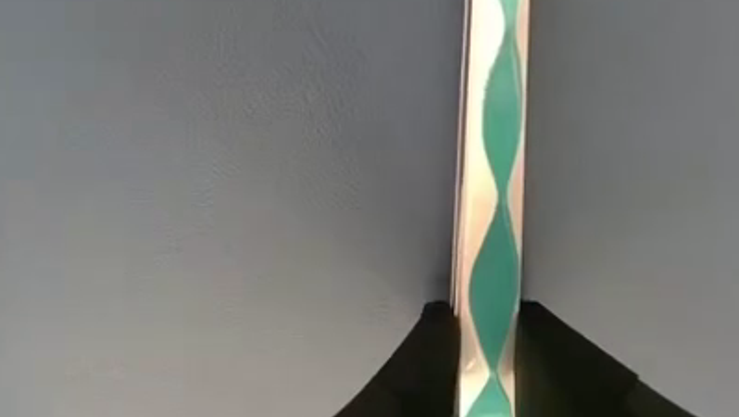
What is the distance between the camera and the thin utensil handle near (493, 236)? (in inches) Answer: ~3.8in
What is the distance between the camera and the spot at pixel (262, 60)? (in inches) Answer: ~3.5in
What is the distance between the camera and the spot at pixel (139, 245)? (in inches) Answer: ~4.3in
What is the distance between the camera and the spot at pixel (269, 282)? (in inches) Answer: ~4.5in
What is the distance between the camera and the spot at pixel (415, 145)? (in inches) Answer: ~3.8in
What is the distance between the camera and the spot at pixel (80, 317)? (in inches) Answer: ~4.8in
